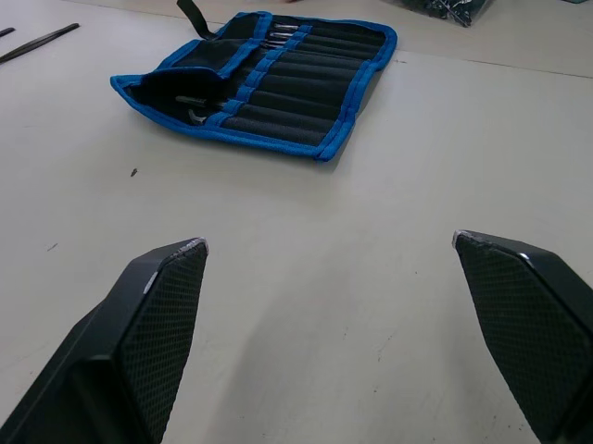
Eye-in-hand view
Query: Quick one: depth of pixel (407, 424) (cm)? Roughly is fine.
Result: It's about 10 cm away.
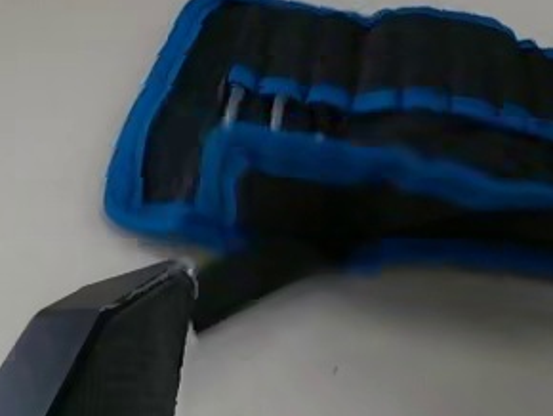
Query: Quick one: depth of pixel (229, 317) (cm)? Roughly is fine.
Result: It's about 18 cm away.
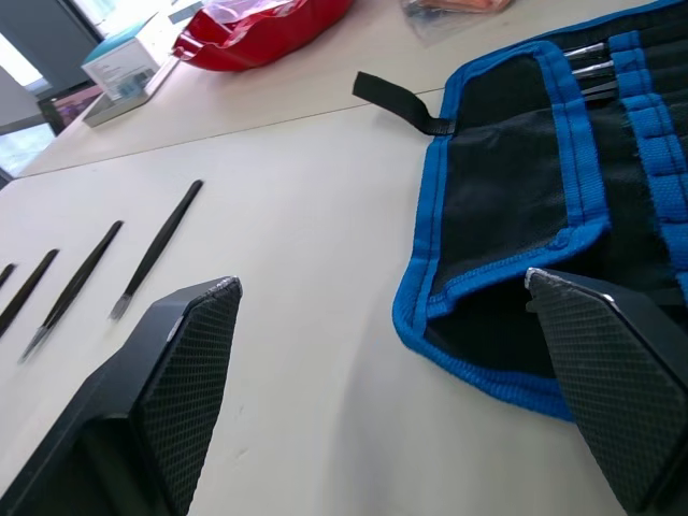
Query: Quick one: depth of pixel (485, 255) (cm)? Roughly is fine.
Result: It's about 13 cm away.
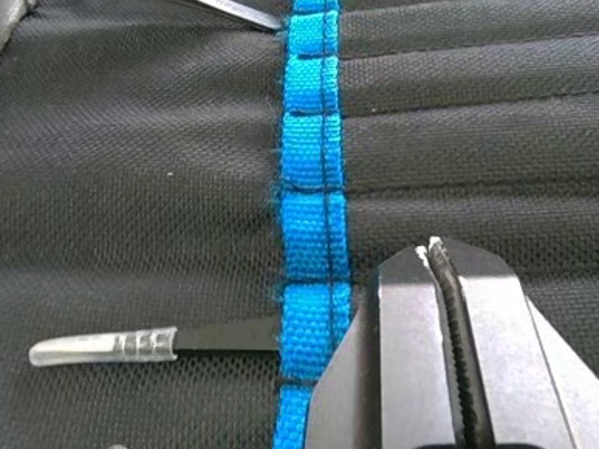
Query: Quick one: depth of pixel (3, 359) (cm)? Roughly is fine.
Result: It's about 11 cm away.
